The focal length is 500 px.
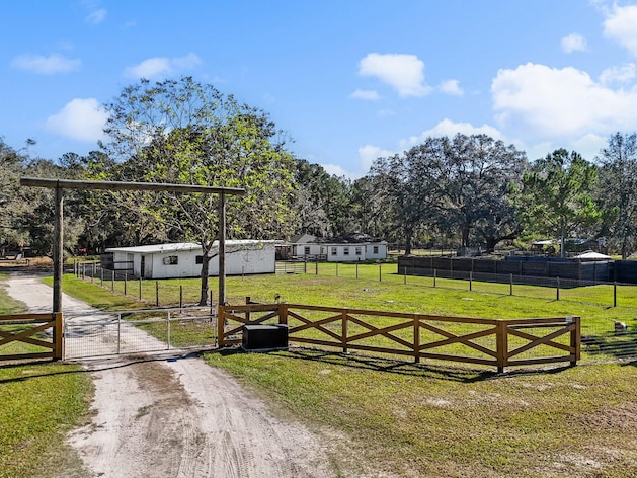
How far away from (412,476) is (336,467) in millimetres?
948

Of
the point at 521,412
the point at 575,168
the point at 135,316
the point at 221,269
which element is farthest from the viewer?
the point at 575,168

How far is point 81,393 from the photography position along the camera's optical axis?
928cm

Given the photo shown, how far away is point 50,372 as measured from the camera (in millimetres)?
10689

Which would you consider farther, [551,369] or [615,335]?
[615,335]

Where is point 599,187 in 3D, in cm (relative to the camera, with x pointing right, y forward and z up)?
(3278, 5875, 598)

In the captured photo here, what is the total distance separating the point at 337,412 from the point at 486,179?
59831 millimetres

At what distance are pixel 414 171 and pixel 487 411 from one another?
59.3m

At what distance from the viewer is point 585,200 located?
147ft

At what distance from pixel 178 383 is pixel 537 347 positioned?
941cm

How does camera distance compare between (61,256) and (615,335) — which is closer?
(61,256)

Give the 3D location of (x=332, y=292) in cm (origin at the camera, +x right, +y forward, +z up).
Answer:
(81, 2867, -303)

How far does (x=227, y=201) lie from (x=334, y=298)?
8359 millimetres

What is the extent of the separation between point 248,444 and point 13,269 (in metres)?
49.1

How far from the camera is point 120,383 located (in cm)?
1001

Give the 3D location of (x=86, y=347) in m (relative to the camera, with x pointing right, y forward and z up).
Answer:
(-6.25, 13.54, -2.93)

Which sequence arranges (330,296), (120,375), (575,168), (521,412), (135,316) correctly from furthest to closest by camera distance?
(575,168) → (330,296) → (135,316) → (120,375) → (521,412)

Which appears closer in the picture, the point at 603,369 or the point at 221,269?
the point at 603,369

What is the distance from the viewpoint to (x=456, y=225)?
63331 mm

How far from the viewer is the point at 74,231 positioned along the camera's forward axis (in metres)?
46.3

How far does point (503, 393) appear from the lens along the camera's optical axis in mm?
9340

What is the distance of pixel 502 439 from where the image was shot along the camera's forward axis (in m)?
7.17

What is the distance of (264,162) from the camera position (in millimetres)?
21451
